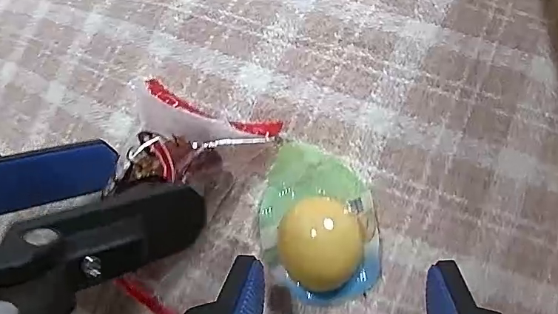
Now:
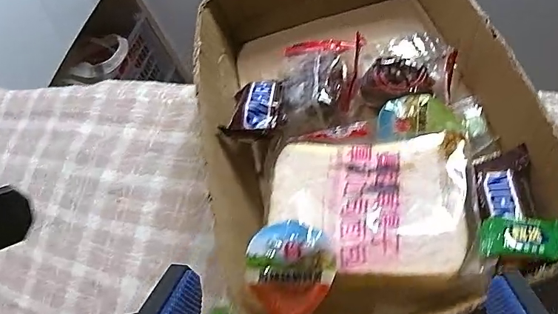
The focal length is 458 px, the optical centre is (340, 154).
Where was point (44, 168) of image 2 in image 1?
[111, 36]
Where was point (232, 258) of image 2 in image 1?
out of view
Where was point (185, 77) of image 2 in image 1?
out of view
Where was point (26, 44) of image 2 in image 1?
out of view
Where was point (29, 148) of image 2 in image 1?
out of view
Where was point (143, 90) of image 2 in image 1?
out of view
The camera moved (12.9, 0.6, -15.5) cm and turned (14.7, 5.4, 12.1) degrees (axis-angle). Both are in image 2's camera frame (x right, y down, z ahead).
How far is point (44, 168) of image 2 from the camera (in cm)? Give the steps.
Same point in image 1: (111, 36)
Lens distortion: too large to triangulate
Estimated depth ≈ 33.2 cm
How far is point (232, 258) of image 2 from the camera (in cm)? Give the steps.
Same point in image 1: out of view, so can't triangulate
Estimated depth ≈ 21.1 cm
